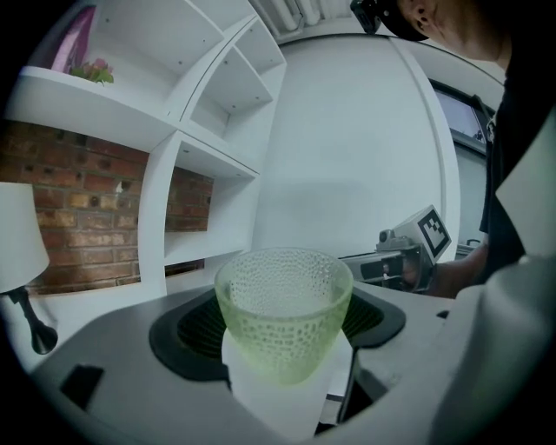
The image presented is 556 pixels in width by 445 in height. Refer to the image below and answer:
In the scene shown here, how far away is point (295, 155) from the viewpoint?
0.57m

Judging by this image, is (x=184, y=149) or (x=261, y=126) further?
(x=261, y=126)

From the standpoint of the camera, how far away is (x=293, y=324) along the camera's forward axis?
0.05 metres

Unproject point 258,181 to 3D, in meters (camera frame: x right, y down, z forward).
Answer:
(-0.072, -0.137, 0.432)

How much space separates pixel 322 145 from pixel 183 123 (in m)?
0.53

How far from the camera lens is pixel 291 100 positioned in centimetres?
58.6

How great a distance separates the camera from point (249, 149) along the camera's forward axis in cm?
44.3

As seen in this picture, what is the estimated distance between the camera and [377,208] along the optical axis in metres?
0.43

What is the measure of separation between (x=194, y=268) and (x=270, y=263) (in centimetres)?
56.4

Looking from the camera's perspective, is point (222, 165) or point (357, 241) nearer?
point (222, 165)

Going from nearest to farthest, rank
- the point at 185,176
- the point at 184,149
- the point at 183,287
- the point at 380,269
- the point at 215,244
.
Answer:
1. the point at 380,269
2. the point at 184,149
3. the point at 215,244
4. the point at 183,287
5. the point at 185,176

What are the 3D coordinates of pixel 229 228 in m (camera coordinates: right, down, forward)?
(-0.181, 0.025, 0.460)

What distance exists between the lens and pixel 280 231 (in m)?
0.59

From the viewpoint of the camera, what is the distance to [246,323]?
5.1 centimetres

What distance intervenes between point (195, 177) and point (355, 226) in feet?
2.31

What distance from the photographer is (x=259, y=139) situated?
42.8cm

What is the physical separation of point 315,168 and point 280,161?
17.8 centimetres

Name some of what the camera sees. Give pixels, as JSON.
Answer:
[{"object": "pale green dimpled glass cup", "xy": [284, 308]}]
